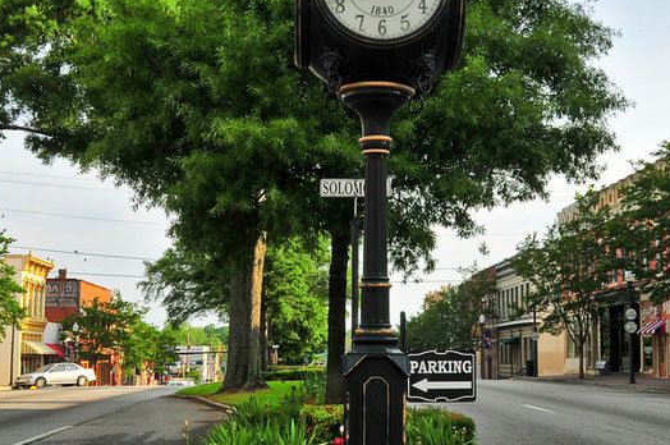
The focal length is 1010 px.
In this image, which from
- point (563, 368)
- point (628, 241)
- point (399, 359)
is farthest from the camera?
point (563, 368)

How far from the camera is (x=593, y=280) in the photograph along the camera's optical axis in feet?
162

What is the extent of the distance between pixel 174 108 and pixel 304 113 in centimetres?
206

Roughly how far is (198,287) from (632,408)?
3017 cm

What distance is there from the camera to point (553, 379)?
180 feet

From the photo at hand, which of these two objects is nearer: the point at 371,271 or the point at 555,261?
the point at 371,271

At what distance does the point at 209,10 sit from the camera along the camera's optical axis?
48.5 feet

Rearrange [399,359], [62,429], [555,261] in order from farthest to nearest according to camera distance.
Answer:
[555,261] > [62,429] > [399,359]

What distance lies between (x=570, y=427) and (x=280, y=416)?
828 cm

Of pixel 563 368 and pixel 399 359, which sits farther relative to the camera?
pixel 563 368

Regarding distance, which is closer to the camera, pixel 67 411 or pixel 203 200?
pixel 203 200

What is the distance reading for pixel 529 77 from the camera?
1655cm

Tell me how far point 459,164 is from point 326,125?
2239 mm

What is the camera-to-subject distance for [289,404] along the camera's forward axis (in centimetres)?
1462

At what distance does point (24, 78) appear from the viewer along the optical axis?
25.7 m

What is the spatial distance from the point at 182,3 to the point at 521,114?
5496 mm

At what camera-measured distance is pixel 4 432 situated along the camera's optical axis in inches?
689

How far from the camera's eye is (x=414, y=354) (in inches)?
288

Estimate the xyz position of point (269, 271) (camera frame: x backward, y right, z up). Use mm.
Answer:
(-46786, -3037, -2267)

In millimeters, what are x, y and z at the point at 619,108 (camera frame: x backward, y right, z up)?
(-17501, 4922, 1981)

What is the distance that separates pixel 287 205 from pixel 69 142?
1507cm

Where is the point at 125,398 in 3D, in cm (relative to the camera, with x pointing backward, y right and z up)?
(-3155, -649, -546)

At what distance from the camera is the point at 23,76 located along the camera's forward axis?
25621 millimetres
